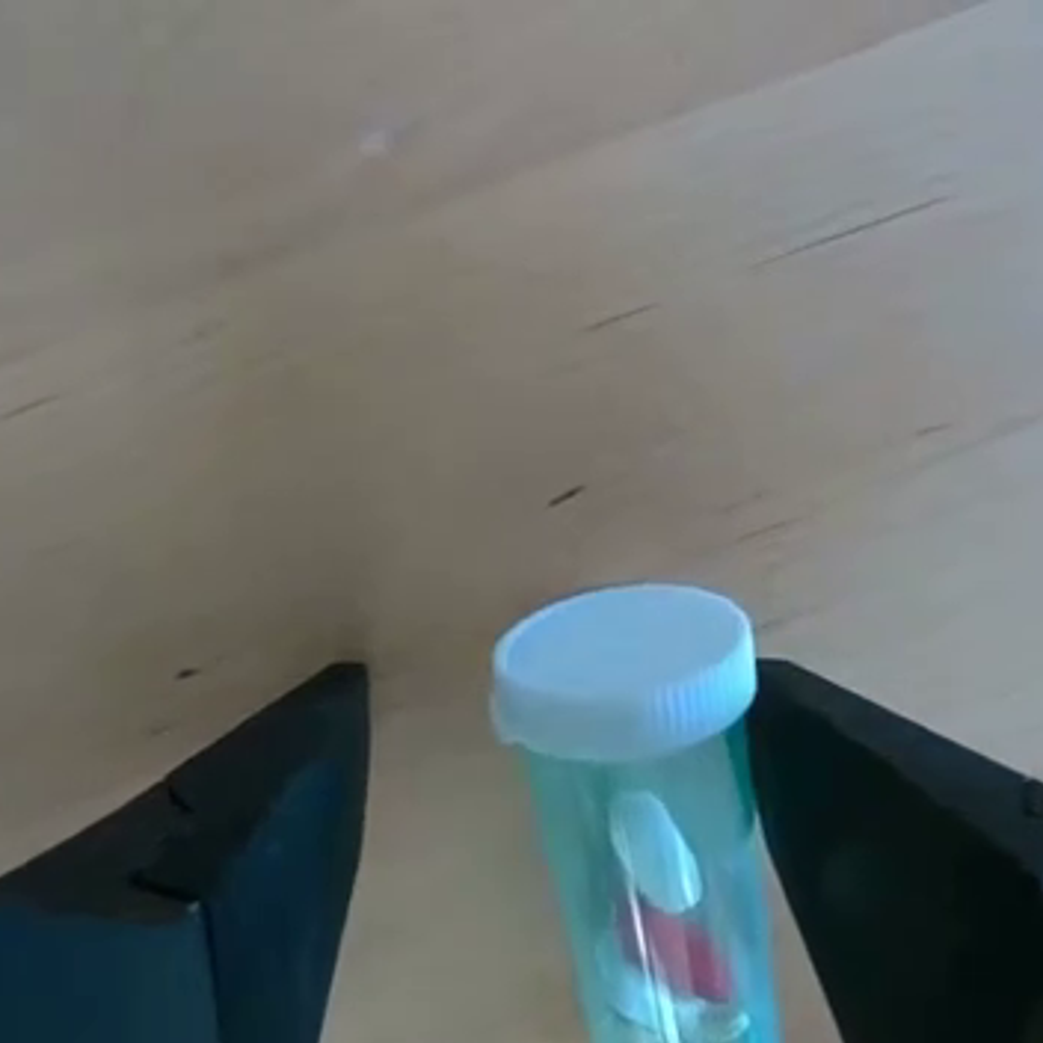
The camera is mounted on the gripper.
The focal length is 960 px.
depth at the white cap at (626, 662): 96 millimetres
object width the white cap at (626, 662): 26 millimetres
